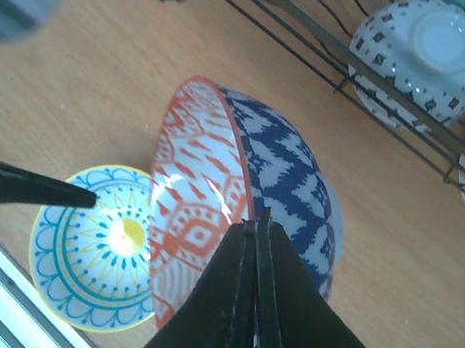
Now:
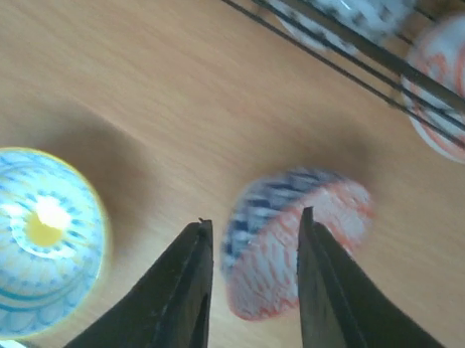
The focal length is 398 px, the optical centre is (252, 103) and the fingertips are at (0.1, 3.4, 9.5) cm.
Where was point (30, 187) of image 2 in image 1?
[121, 202]
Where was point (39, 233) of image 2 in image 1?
[121, 244]
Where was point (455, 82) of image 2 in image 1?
out of view
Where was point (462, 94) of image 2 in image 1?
out of view
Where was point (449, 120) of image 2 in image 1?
out of view
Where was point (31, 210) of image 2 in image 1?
[118, 222]
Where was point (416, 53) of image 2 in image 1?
out of view
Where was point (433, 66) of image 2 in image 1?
out of view
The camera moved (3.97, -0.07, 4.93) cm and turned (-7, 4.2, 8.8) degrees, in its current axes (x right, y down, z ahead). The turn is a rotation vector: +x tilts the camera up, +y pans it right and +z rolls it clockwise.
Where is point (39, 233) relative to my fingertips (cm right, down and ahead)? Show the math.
In image 1: (121, 244)
Lens distortion: small
With the camera's turn undone = (121, 244) rotated by (7, -4.2, -8.8) degrees = (113, 214)
Parallax in x = 113 - 39 = 74 px
Pixels from centre = 113 - 252 = -139 px
Depth = (focal length * move right - pixels from centre * move ahead) / parallax = (398 * 3.97 - (-139) * 4.93) / 74 = (1580.06 - (-685.27)) / 74 = 2265.33 / 74 = 30.6 cm
Right of the camera ≈ -16.7 cm
Down from the camera ≈ 10.1 cm
From the fingertips = (right, down, depth) - fingertips = (-16.7, 10.1, 30.6) - (0.1, 3.4, 9.5) = (-16.8, 6.7, 21.1) cm
Between the fingers? no
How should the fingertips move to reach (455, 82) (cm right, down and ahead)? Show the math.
In image 1: out of view, so can't triangulate
Depth by eye ≈ 25.8 cm
Right of the camera = (x - centre x) * depth / focal length = (455 - 252) * 25.8 / 398 = 13.2 cm
Down from the camera = (y - centre y) * depth / focal length = (82 - 103) * 25.8 / 398 = -1.4 cm
From the fingertips = (right, down, depth) - fingertips = (13.2, -1.4, 25.8) - (0.1, 3.4, 9.5) = (13.1, -4.8, 16.3) cm
Between the fingers? no
